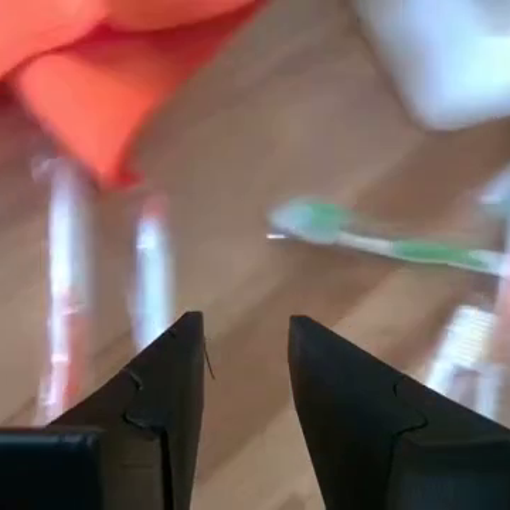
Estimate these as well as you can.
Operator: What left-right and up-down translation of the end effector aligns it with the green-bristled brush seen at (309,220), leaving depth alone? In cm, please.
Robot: Move the gripper 3.6 cm right and 0.4 cm up.
